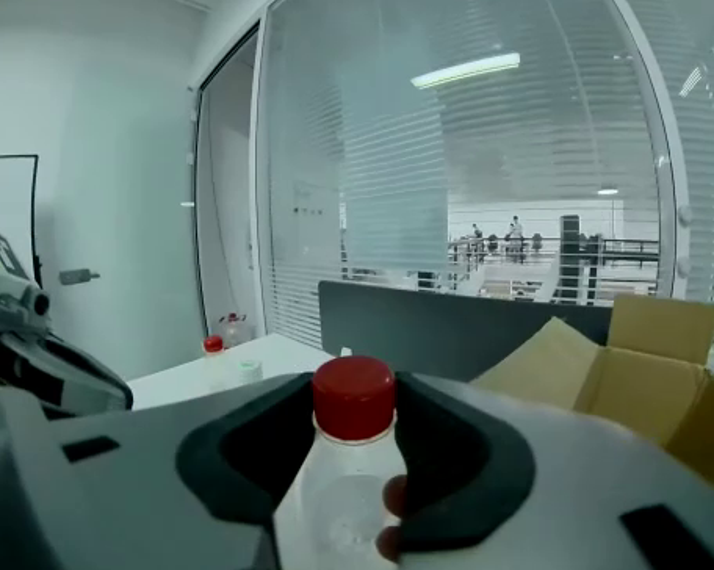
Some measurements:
closer to viewer the spot at (x=331, y=317) vs the red cap at pixel (x=354, y=400): The red cap at pixel (x=354, y=400).
depth reading for the spot at (x=401, y=66): 48.0 cm.
the spot at (x=309, y=323) distance from lens: 85.5 cm.
depth of the spot at (x=465, y=97): 42.5 cm.
the spot at (x=436, y=141) range from camera: 50.1 cm.
the spot at (x=262, y=313) camera depth: 98.9 cm.
the spot at (x=309, y=323) distance from the red cap at pixel (x=354, y=400): 79.4 cm.
